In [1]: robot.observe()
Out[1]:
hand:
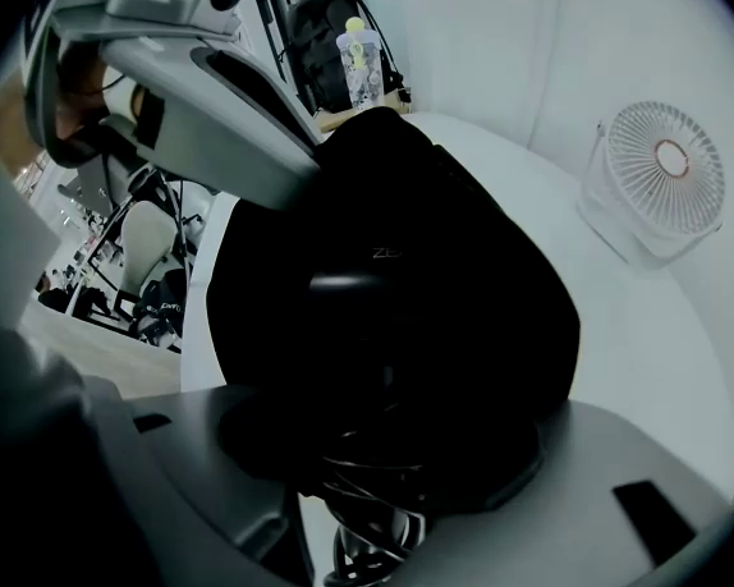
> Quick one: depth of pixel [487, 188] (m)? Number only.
0.198
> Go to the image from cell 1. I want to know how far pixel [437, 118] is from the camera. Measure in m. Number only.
0.354
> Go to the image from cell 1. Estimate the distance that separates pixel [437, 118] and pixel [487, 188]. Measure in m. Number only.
0.344
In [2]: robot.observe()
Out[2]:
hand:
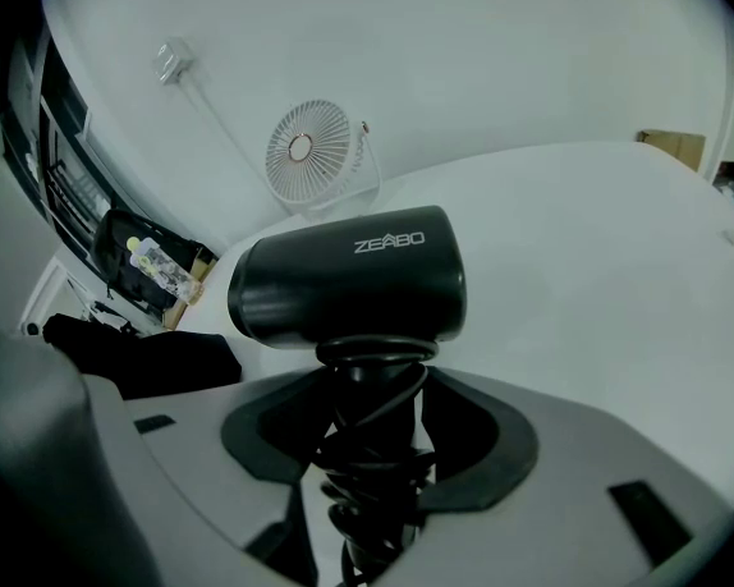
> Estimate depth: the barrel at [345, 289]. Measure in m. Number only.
0.086
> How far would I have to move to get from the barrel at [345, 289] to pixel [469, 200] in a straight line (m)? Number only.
0.206
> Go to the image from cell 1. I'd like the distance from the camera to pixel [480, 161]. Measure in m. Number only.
0.229
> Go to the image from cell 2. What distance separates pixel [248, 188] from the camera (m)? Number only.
0.431
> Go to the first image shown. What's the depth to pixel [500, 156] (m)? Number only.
0.230
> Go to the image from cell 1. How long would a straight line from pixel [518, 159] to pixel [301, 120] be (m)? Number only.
0.353
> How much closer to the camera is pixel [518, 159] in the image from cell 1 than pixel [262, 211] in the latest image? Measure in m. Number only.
0.267
